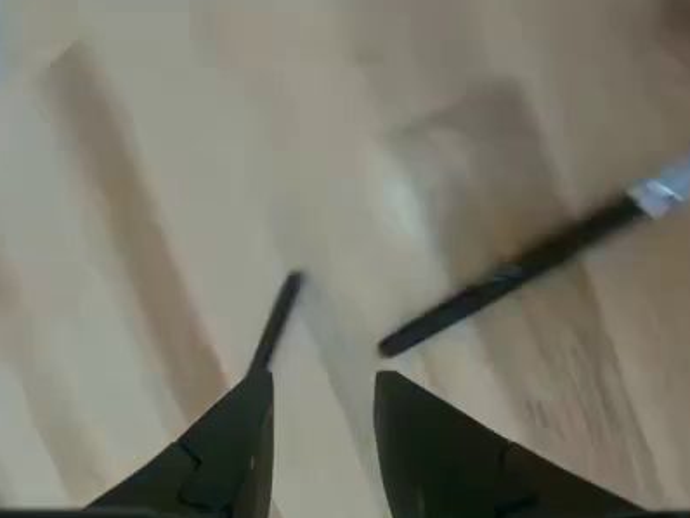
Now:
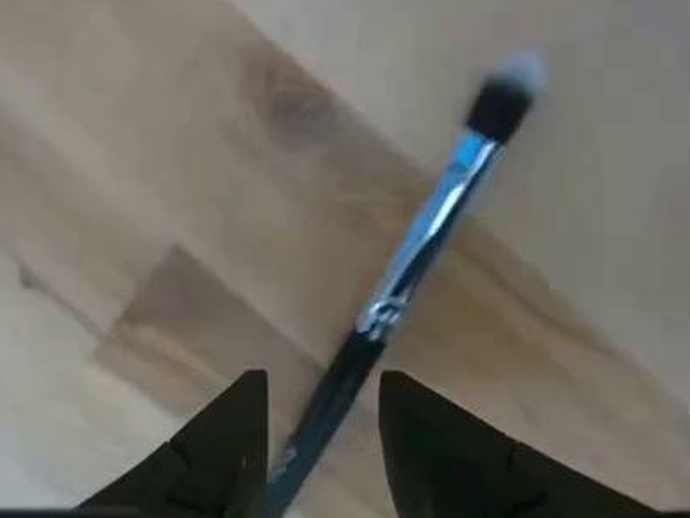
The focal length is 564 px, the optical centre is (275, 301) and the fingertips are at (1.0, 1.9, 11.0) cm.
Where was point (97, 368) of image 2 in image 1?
[380, 142]
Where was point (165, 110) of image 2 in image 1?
out of view
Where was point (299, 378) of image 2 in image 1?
[542, 219]
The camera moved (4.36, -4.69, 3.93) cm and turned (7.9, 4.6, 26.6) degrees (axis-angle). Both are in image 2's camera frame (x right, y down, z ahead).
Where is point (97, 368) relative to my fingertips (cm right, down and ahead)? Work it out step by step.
Same point in image 1: (380, 142)
Lens distortion: small
With the camera's turn undone = (380, 142) rotated by (-7.9, -4.6, -26.6) degrees = (271, 203)
Disparity in x = 271 - 97 = 174 px
Pixels from centre = 271 - 275 = -4 px
Depth = (focal length * move right - pixels from centre * move ahead) / disparity = (564 * 4.36 - (-4) * 3.93) / 174 = (2459.04 - (-15.72)) / 174 = 2474.76 / 174 = 14.2 cm
Right of the camera = (x - centre x) * depth / focal length = (97 - 275) * 14.2 / 564 = -4.5 cm
Down from the camera = (y - centre y) * depth / focal length = (368 - 301) * 14.2 / 564 = 1.7 cm
From the fingertips = (right, down, depth) - fingertips = (-4.5, 1.7, 14.2) - (1.0, 1.9, 11.0) = (-5.5, -0.2, 3.2) cm
Between the fingers? no
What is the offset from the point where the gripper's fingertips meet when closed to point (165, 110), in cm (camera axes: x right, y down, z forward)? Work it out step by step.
Same point in image 1: out of view, so can't triangulate
Estimated depth ≈ 11.3 cm
Right of the camera = (x - centre x) * depth / focal length = (165 - 275) * 11.3 / 564 = -2.2 cm
Down from the camera = (y - centre y) * depth / focal length = (110 - 301) * 11.3 / 564 = -3.8 cm
From the fingertips = (right, down, depth) - fingertips = (-2.2, -3.8, 11.3) - (1.0, 1.9, 11.0) = (-3.2, -5.7, 0.3) cm
Between the fingers? no
